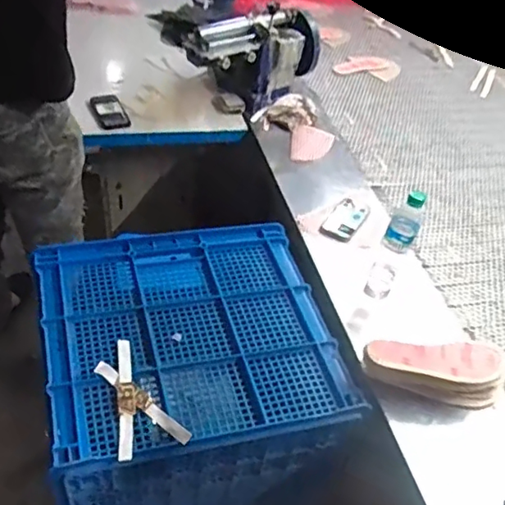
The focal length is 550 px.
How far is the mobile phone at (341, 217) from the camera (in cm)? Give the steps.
Edge pixels: (354, 199), (327, 237)
Real span across the line of sight ≈ 11.1 cm
Span in pixels = √((354 − 327)² + (237 − 199)²) = 47 px
Distance from the camera = focal length × real span / span in pixels = 550 × 11.1 / 47 = 129.9 cm
